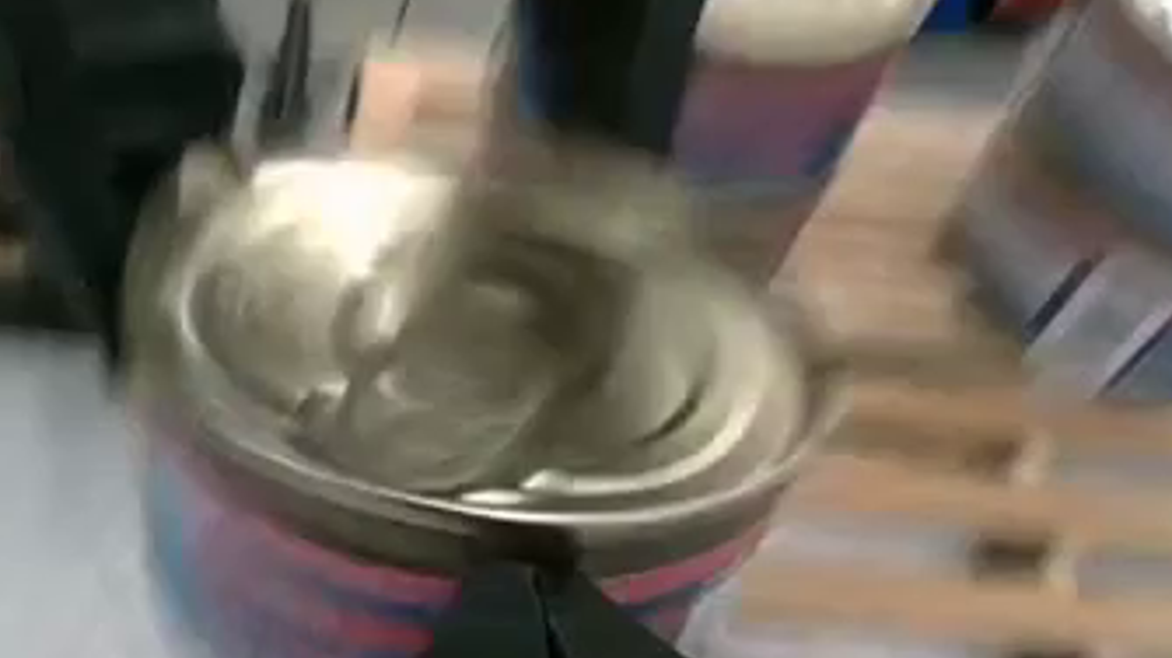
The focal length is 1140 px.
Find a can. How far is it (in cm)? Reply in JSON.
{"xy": [463, 379], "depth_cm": 12.6}
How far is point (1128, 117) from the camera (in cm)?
25.2
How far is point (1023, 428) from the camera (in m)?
0.266
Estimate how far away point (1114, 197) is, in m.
0.257
